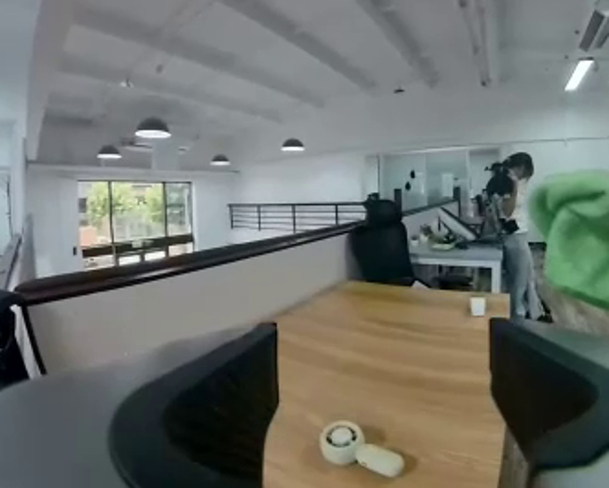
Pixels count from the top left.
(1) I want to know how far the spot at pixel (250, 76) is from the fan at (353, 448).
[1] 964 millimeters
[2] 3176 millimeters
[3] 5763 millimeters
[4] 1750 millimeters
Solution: 3
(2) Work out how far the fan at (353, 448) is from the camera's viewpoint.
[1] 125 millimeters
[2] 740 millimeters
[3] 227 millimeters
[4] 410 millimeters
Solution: 4
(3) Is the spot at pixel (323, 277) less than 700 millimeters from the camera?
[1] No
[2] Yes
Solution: 1
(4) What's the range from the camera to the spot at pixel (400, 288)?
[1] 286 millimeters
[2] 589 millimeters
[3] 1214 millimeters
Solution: 3
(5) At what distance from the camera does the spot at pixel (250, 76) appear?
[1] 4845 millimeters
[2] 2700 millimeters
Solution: 1
